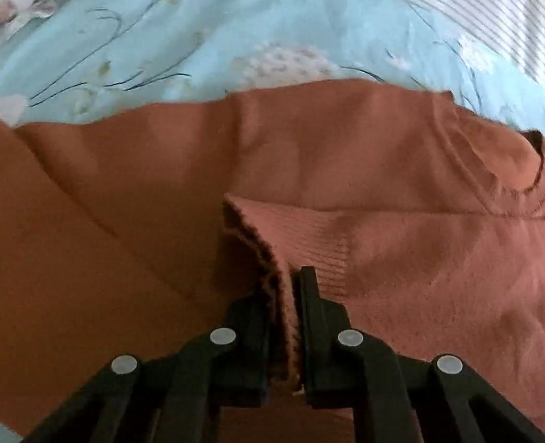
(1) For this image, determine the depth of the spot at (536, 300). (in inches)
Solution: 6.2in
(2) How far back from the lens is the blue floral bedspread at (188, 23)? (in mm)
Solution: 212mm
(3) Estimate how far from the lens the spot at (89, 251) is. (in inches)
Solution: 5.3in
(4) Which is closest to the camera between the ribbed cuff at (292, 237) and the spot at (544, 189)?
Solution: The ribbed cuff at (292, 237)
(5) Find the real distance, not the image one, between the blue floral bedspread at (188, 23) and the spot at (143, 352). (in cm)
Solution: 22.7cm
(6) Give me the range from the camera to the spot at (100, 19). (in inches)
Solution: 7.9in
